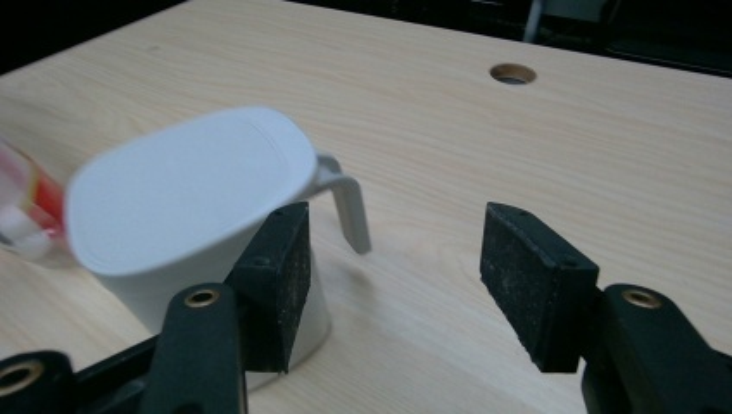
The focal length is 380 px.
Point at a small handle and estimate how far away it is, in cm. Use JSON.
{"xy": [346, 207], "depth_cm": 19.0}
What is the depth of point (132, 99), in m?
0.408
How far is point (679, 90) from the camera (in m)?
0.370
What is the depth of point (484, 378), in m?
0.193
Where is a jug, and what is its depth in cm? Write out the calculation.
Pixel: (190, 199)
Edge pixels: (77, 261), (335, 163)
Size in pixels = √((335 − 77)² + (261 − 163)²) = 276 px
True size ≈ 10.1 cm
Distance = focal length × true size / size in pixels = 380 × 10.1 / 276 = 13.9 cm
